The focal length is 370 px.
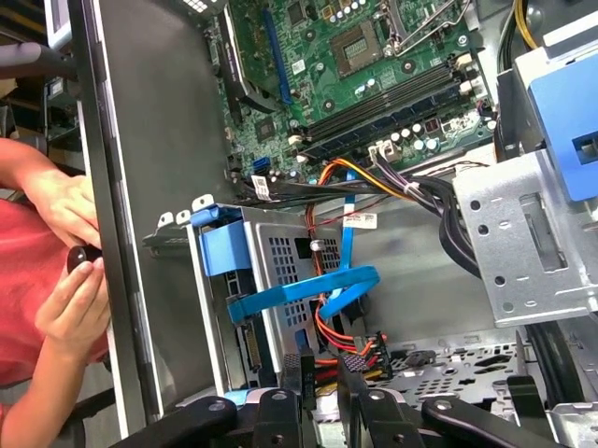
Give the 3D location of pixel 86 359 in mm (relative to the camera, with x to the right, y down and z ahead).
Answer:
(-327, 203, 569)

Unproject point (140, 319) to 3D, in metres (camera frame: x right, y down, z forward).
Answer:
(-0.100, 0.058, 0.236)

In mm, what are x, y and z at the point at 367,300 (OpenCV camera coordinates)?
(64, 64, 338)

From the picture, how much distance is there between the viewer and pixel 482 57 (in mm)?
286

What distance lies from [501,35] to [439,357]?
0.243 metres

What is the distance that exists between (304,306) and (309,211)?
7.6 centimetres

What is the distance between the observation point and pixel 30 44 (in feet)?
1.708

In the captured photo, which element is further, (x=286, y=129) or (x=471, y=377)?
(x=286, y=129)

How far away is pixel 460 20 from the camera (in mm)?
269

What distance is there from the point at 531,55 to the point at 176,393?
27.1 centimetres

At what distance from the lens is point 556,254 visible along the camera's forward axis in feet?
0.436

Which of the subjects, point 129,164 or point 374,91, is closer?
point 129,164

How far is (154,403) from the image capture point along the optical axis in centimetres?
22.8

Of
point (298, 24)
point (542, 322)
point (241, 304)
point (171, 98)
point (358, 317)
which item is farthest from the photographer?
point (298, 24)

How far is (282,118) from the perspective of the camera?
368mm

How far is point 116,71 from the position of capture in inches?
10.86

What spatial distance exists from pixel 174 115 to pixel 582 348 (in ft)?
1.166

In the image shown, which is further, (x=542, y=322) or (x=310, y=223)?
(x=310, y=223)

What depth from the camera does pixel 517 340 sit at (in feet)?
0.870

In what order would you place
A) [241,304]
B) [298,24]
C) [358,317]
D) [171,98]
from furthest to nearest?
1. [298,24]
2. [171,98]
3. [358,317]
4. [241,304]

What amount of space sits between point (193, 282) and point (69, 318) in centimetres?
26.8

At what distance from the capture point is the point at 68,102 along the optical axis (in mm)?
1979
